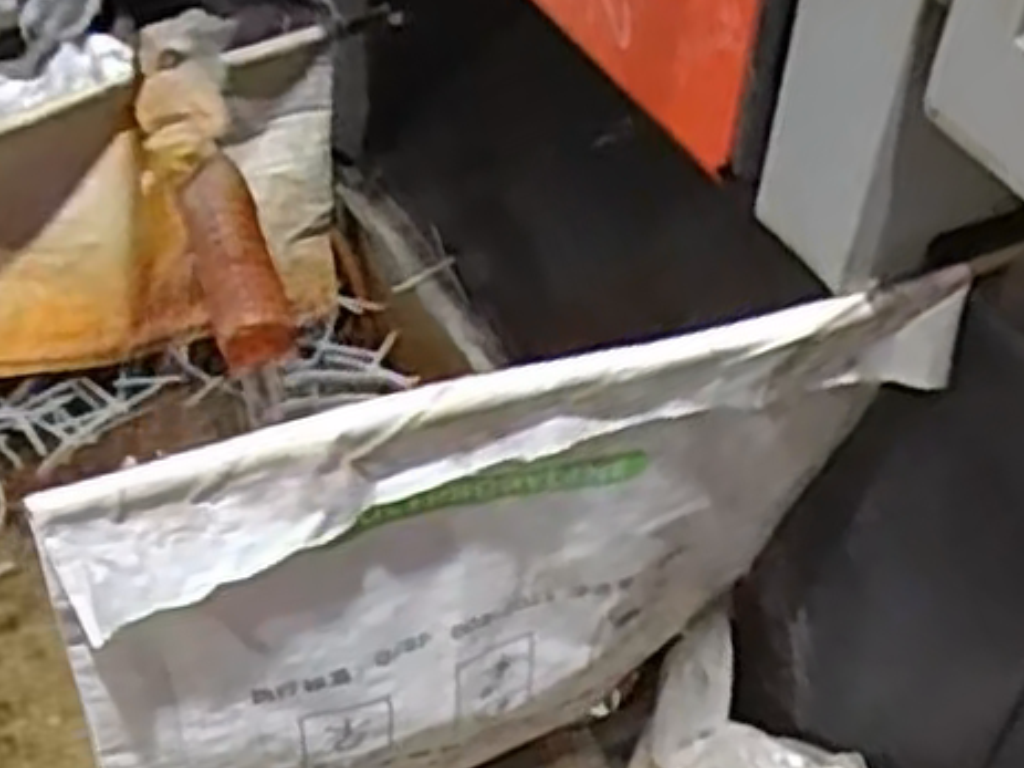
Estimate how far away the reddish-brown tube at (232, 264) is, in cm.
116.1
